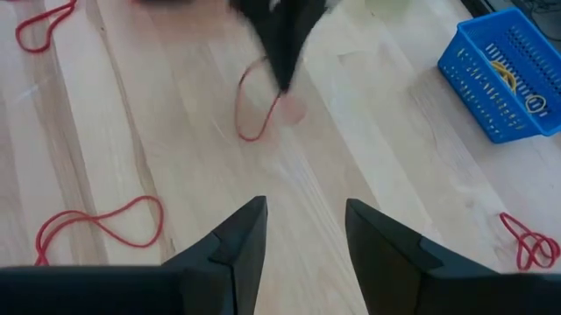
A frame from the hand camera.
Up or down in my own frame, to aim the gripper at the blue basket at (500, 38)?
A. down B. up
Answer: B.
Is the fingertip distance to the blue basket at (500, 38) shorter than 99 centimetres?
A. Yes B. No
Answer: A.
